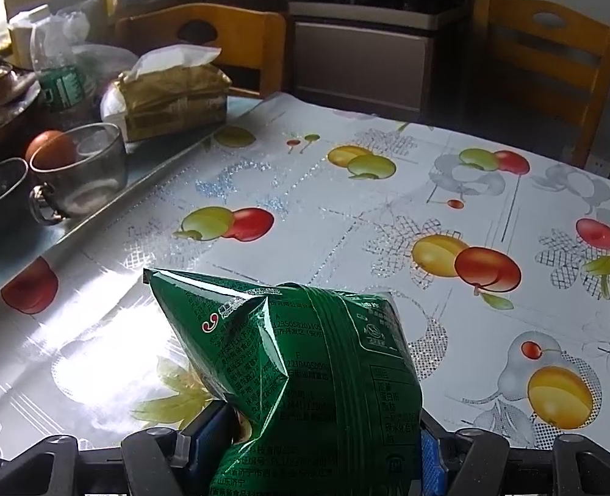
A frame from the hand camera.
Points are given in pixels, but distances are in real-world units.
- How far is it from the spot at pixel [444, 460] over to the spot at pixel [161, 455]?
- 60 mm
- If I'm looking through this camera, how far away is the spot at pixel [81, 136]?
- 501 mm
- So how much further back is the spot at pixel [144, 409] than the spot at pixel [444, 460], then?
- 200 mm
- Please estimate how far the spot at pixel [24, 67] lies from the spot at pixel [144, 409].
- 671 mm
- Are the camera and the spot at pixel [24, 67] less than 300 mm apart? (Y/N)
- N
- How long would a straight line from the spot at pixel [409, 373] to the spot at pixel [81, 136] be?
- 517 mm
